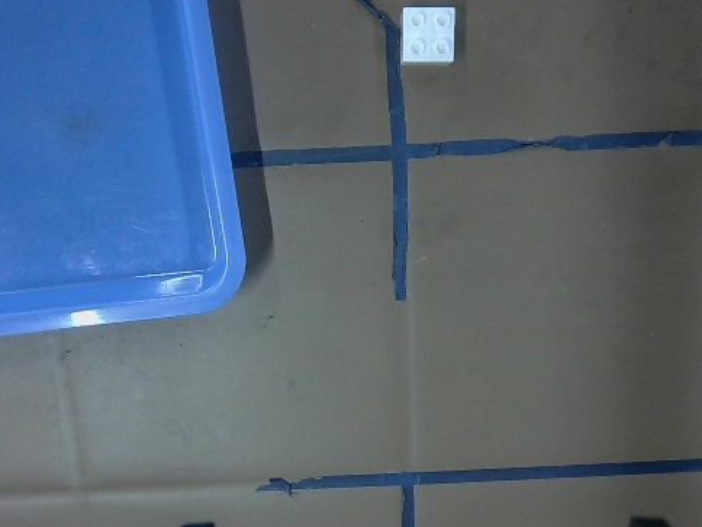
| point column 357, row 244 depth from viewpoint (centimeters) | 46.4 |
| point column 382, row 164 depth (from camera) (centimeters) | 45.4 |
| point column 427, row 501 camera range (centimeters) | 50.1 |
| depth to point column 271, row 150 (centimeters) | 45.4 |
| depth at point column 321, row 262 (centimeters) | 46.7 |
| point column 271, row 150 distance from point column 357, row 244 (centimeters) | 8.5 |
